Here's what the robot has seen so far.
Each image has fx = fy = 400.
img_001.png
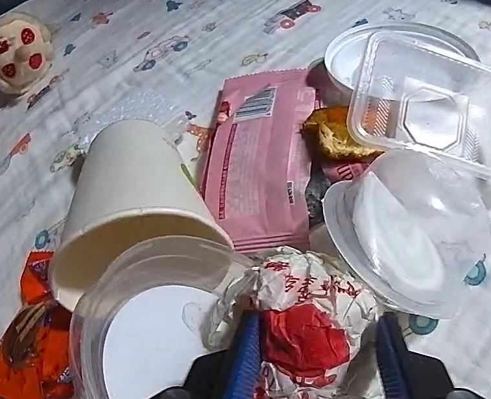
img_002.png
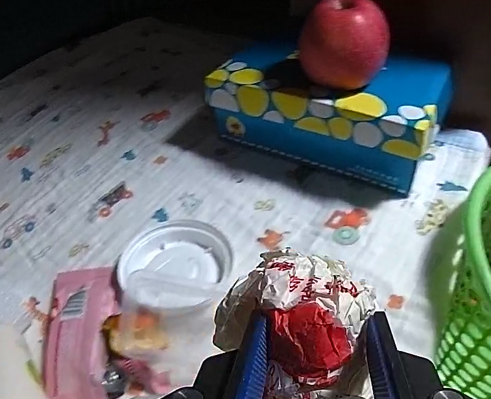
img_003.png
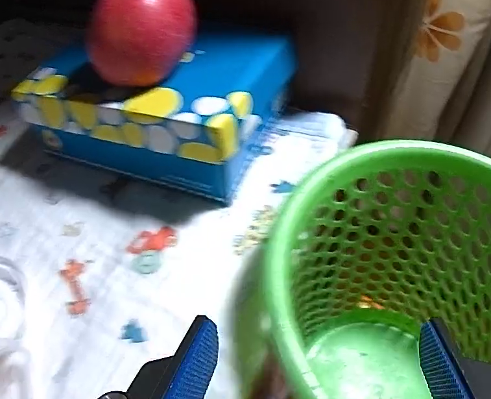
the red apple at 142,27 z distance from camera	10.0 inches
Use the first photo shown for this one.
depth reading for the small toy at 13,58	13.2 inches
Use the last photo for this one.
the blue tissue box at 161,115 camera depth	10.6 inches
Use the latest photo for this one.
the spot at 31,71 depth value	20.0 inches
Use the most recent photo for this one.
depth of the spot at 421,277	15.3 inches
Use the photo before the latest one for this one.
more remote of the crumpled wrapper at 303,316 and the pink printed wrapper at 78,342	the pink printed wrapper
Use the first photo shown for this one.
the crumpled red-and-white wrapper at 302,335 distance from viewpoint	4.1 inches
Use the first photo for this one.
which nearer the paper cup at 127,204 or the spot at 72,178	the paper cup at 127,204
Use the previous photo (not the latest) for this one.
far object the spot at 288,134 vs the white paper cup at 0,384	the spot at 288,134
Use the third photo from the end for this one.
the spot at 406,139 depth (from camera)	7.4 inches
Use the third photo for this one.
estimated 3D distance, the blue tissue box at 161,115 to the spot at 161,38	2.2 inches
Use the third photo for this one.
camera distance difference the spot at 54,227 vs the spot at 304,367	5.4 inches
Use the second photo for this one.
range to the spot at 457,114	16.6 inches
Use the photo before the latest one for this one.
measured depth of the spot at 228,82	15.0 inches
